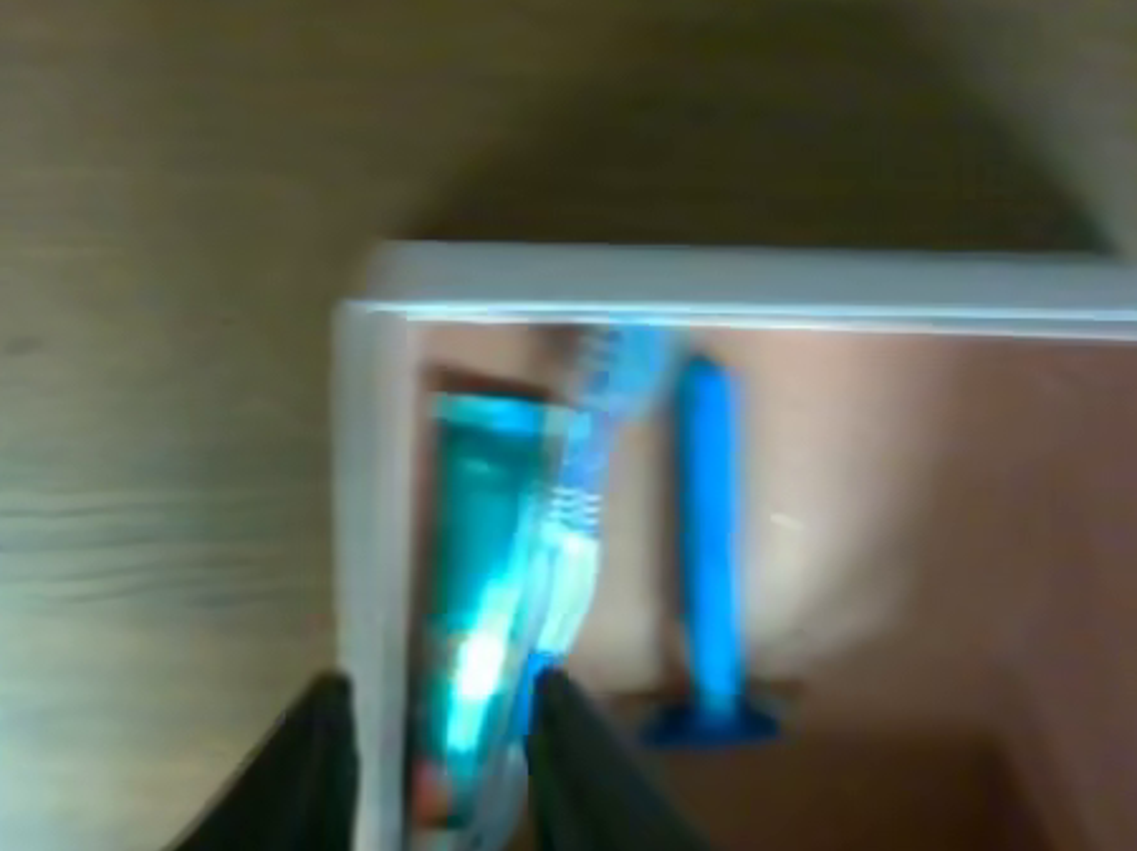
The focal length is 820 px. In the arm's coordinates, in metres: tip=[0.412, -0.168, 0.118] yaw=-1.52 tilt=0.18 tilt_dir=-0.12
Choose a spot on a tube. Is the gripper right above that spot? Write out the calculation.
Tube: pixel (473, 597)
Going straight down, the gripper lands at: (433, 422)
Error right in the picture ≈ 0.011 m
Error up in the picture ≈ -0.046 m
Picture right, in the arm's axes = (cos(yaw), sin(yaw)) = (cos(-1.52), sin(-1.52)) = (0.051, -0.999)
Picture up, in the arm's axes = (-sin(yaw), cos(yaw)) = (0.999, 0.051)
Move = error right × picture right + error up × picture up = 0.011 × (0.051, -0.999) + (-0.046) × (0.999, 0.051) = (-0.045, -0.013) m
Goal = tip + move = (0.412, -0.168) + (-0.045, -0.013) = (0.367, -0.181) m
Distance to move = √((-0.045)² + (-0.013)²) = 0.047 m
Lined up (within 0.02 m)? 0.047 ≥ 0.02, so no
